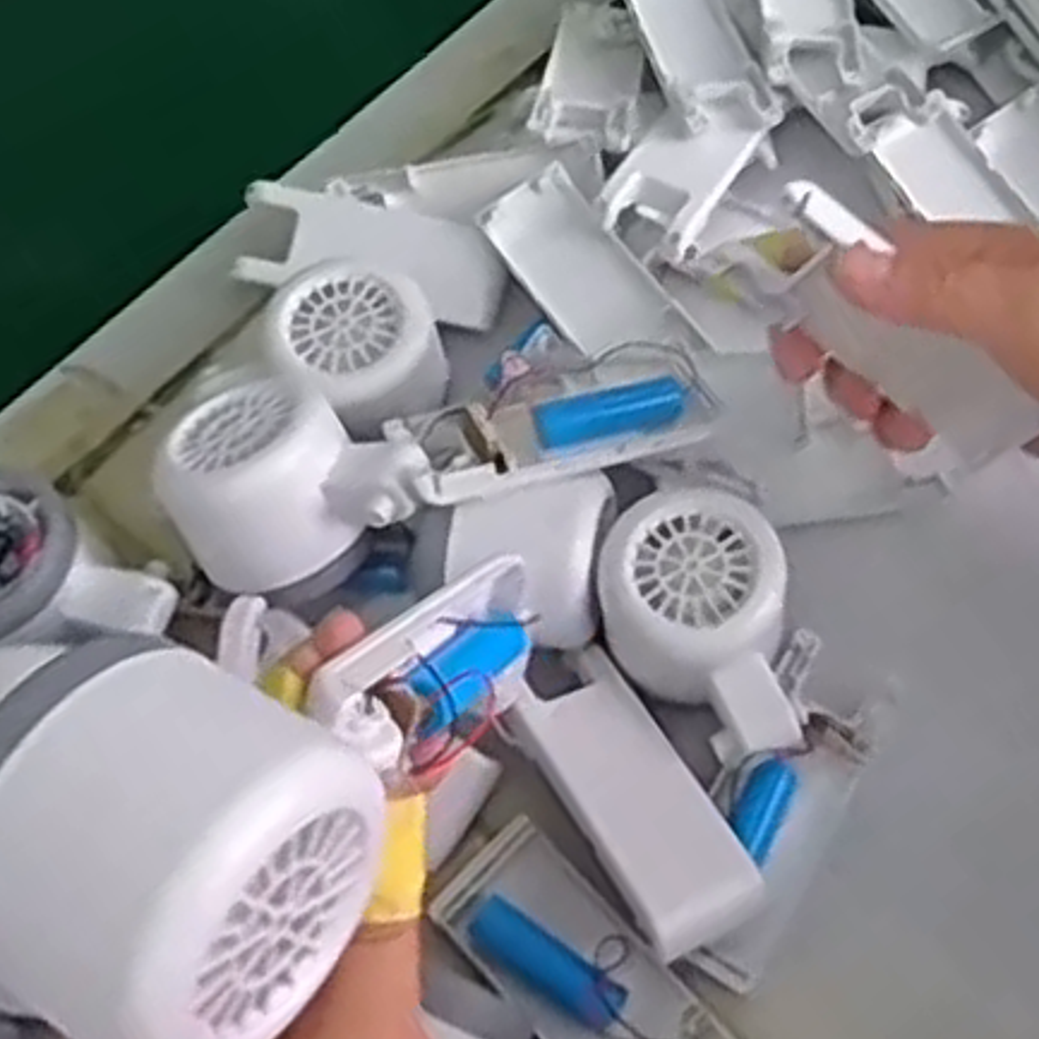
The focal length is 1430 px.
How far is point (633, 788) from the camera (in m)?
0.425
